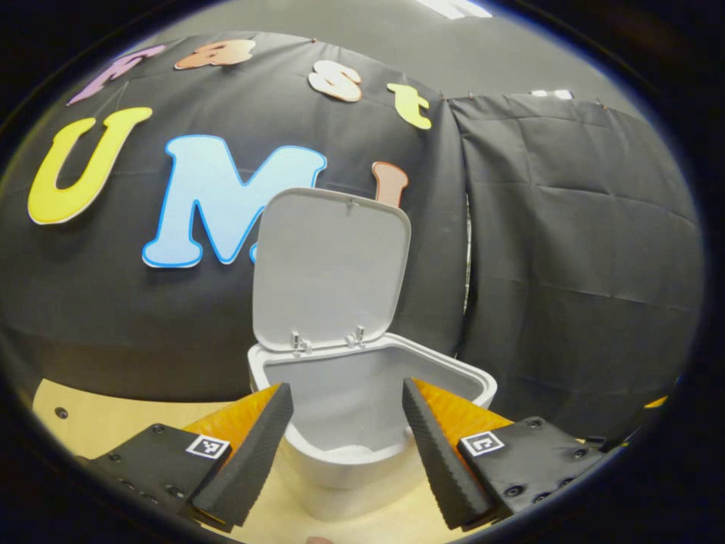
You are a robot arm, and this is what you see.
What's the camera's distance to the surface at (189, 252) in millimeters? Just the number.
395
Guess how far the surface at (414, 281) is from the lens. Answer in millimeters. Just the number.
781
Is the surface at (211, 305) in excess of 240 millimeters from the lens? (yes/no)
yes
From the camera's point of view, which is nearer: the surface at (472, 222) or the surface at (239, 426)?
surface at (239, 426)
